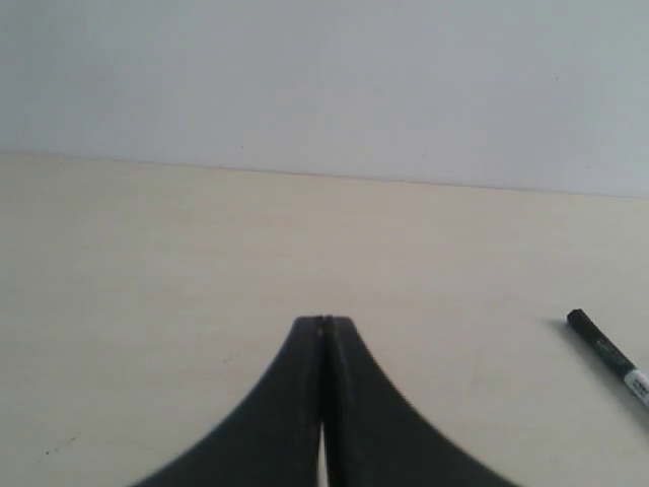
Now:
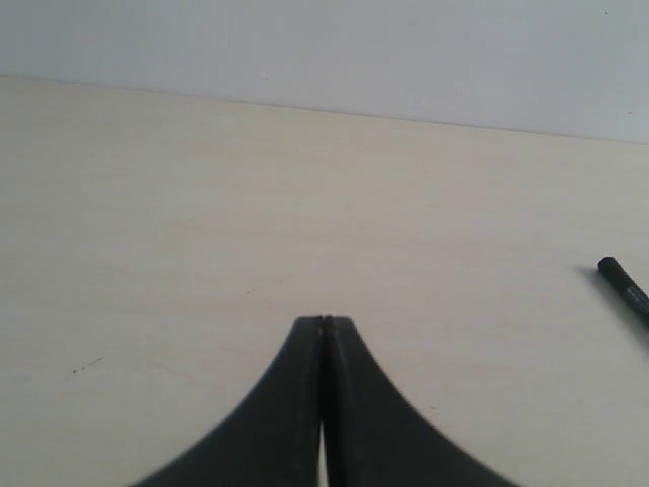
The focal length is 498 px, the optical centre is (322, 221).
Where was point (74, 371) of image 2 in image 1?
[47, 453]
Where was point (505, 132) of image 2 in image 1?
[473, 188]
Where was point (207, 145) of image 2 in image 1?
[185, 212]
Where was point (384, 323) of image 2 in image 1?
hidden
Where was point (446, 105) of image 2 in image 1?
[416, 164]
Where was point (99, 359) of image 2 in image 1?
[73, 439]
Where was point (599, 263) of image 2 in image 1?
[569, 315]
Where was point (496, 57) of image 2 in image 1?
[459, 120]
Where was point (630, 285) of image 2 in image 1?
[599, 337]
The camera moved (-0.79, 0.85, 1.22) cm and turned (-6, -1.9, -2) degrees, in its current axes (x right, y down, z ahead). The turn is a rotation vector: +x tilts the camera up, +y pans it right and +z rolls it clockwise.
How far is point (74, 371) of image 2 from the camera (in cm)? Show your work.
In image 1: (47, 453)
Lens distortion: small
Without the rotation = (47, 453) rotated by (6, 1.9, 2) degrees = (72, 380)
Shift in y = 380 - 371 = 9 px, too small to triangulate
Estimated depth ~ 30.5 cm
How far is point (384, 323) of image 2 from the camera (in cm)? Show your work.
In image 1: hidden, so can't triangulate
Estimated depth ~ 36.1 cm
